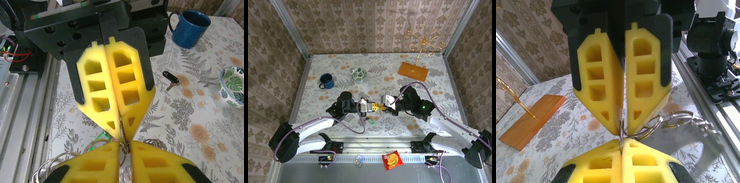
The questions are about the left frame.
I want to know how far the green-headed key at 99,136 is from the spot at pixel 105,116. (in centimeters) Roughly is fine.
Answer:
21 cm
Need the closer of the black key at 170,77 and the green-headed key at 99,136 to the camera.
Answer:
The green-headed key
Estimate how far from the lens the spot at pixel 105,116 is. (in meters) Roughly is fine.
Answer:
0.09 m
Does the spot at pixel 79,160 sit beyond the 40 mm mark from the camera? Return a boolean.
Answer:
True
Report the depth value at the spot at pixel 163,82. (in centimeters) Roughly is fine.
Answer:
39 cm
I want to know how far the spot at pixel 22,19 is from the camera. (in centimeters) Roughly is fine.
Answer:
29 cm
